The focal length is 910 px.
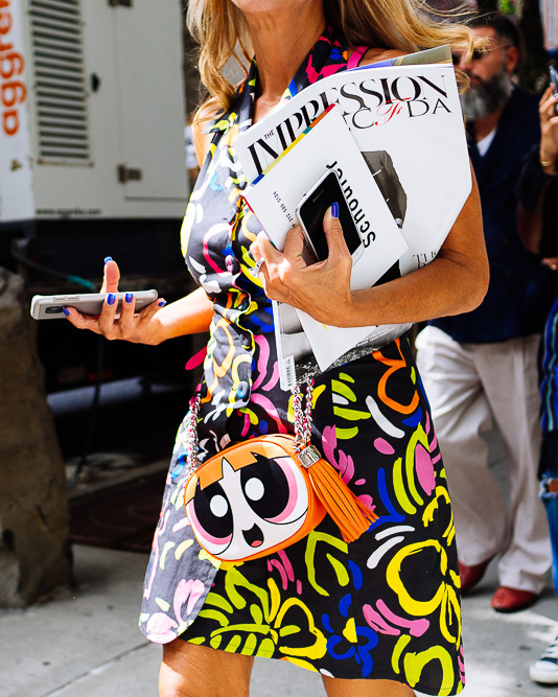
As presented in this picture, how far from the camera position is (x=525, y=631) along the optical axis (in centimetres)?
326

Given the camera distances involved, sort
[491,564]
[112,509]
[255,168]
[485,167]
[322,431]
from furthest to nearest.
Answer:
[112,509] > [491,564] > [485,167] > [322,431] > [255,168]

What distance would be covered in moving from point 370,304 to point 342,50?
53 cm

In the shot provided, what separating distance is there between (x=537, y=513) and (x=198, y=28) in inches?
92.9

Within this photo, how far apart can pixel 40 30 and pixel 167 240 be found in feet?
4.87

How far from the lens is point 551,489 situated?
286cm

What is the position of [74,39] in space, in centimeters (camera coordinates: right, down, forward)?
(-121, -184, 539)

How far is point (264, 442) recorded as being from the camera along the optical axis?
147cm

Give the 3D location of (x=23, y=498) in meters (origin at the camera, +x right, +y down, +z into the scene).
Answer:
(-1.00, 0.59, 3.53)

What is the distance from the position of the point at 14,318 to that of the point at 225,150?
2.10m

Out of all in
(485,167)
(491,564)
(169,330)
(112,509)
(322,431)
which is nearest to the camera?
(322,431)

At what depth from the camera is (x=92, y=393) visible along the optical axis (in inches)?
281

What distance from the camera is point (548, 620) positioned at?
11.0 ft

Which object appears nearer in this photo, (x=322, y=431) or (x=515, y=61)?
(x=322, y=431)

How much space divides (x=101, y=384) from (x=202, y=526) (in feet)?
15.4

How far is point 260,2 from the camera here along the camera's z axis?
58.4 inches

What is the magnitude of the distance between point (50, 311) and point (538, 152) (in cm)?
207

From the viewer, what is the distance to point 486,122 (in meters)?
3.48

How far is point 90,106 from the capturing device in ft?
18.0

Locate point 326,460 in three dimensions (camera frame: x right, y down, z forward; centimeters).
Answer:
(8, 18, 149)

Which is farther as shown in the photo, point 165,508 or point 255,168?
point 165,508

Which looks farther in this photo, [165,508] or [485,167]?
[485,167]

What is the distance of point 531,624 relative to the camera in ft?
10.9
